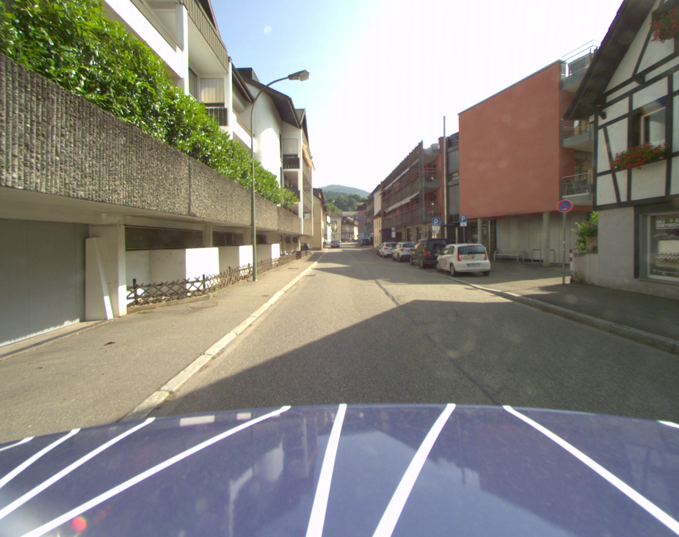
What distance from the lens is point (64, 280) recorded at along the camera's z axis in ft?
21.5

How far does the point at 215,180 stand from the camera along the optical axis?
8528mm

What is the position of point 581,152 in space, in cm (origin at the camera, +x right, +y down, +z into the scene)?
(1280, -613, 1630)

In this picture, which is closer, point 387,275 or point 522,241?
point 387,275

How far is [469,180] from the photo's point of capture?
21.5 metres

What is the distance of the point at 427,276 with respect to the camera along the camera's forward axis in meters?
15.7

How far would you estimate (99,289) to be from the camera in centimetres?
696

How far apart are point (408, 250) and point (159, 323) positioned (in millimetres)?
20015

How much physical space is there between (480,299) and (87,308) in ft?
32.5

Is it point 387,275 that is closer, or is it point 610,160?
point 610,160

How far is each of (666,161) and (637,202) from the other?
119 cm

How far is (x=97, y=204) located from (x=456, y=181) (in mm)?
26260

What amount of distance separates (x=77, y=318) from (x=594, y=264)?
1364cm

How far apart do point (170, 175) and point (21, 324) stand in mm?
3547

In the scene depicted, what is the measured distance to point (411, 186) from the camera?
3151 cm

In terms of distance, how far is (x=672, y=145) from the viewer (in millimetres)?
7050

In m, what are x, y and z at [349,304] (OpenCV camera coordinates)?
(0.28, 0.93, 8.52)

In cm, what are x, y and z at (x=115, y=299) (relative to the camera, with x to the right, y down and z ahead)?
(-487, 66, 709)

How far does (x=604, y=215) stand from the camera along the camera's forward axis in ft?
30.2

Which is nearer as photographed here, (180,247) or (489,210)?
(180,247)

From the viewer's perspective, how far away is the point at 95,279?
686 centimetres

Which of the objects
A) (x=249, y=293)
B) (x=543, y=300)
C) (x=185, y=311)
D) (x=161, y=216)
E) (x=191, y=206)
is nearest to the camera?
(x=161, y=216)

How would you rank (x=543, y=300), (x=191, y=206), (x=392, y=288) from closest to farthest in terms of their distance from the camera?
(x=191, y=206) < (x=543, y=300) < (x=392, y=288)
